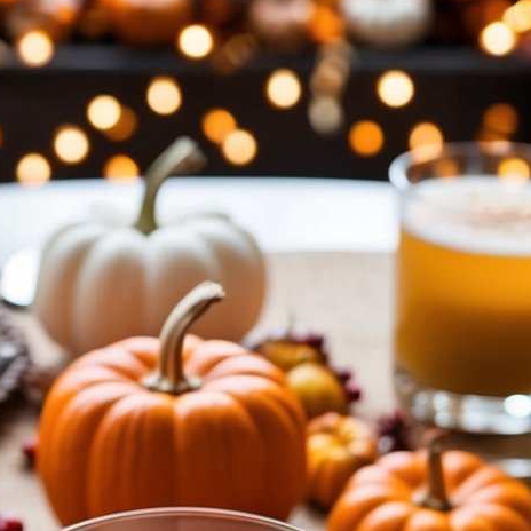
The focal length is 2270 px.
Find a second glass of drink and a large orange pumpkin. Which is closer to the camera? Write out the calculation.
Second glass of drink: at (496, 283), depth ≈ 78.4 cm
Large orange pumpkin: at (171, 426), depth ≈ 69.2 cm
Comparison: 69.2 < 78.4
Closer: large orange pumpkin
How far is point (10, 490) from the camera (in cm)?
76.6
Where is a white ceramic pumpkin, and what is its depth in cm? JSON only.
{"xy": [145, 269], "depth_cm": 79.0}
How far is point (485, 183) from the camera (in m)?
0.84
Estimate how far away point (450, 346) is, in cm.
79.8
